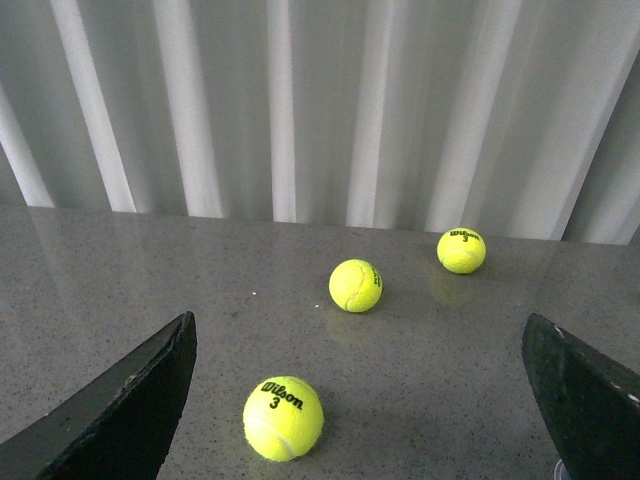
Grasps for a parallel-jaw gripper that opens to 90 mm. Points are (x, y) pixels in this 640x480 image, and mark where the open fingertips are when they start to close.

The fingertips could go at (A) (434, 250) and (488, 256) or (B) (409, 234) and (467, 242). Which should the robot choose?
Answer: A

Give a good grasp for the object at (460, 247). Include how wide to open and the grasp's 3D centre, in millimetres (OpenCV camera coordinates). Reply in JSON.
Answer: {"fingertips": [[431, 249], [491, 258]], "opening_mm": 88, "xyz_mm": [210, 12, 593]}

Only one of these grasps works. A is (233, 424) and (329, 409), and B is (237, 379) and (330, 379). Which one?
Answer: A

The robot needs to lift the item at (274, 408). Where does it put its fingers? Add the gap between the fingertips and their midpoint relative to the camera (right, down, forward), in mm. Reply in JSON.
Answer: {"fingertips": [[231, 423], [335, 421]], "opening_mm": 87, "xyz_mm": [-30, 148, 333]}

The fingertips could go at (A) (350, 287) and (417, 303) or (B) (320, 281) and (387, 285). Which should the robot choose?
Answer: B

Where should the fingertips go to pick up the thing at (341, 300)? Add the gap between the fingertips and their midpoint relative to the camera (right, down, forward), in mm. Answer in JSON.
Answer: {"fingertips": [[326, 278], [384, 298]], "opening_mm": 78, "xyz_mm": [43, 52, 495]}

